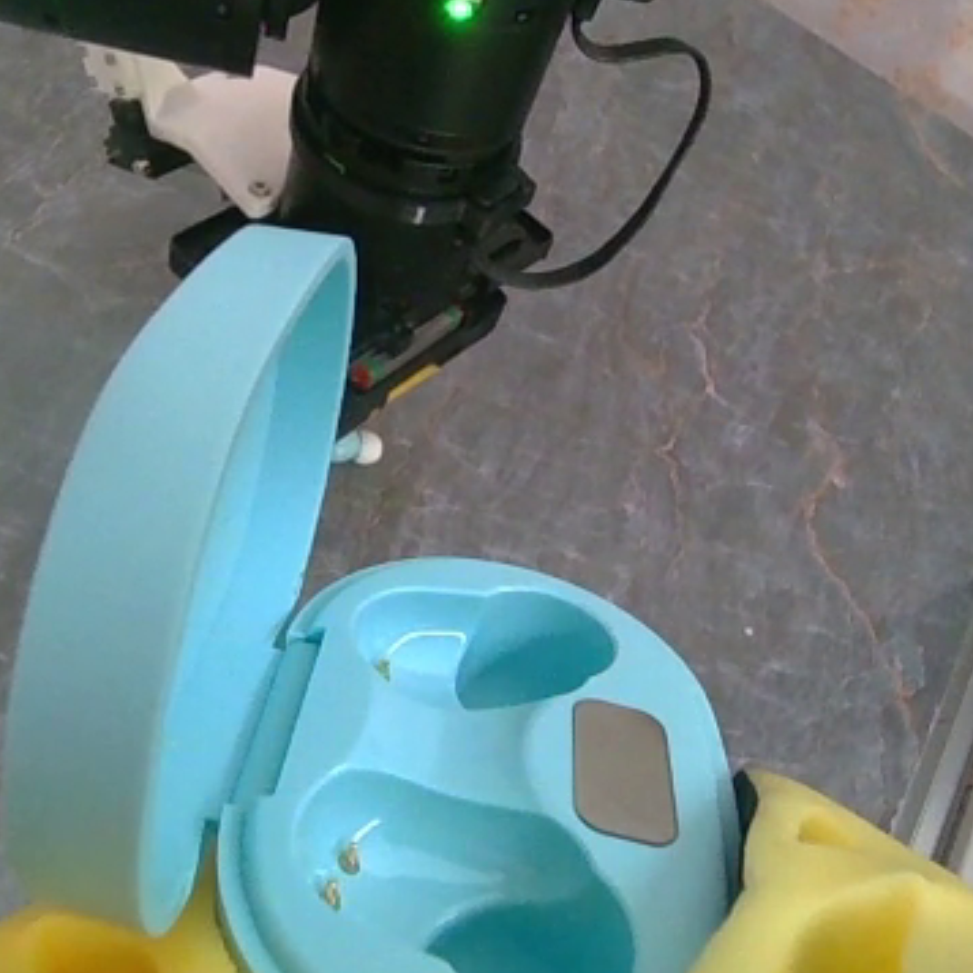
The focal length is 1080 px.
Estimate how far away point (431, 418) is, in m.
0.413
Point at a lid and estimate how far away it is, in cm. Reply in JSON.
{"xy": [167, 584], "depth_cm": 5.5}
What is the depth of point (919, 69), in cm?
70.9
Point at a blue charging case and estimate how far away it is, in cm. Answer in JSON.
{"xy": [451, 769], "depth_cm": 8.5}
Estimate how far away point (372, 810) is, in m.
0.083
